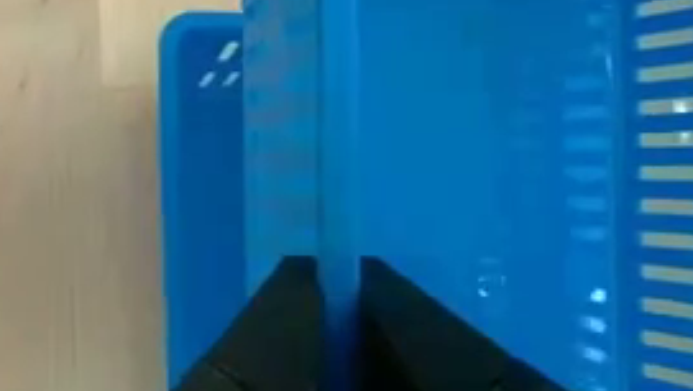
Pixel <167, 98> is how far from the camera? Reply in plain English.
The depth is 19.4 cm.
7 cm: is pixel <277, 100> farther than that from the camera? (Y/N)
Y
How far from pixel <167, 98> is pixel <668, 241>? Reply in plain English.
Estimated: 11.4 cm.
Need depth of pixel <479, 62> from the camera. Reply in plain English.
Estimated at 17.1 cm.
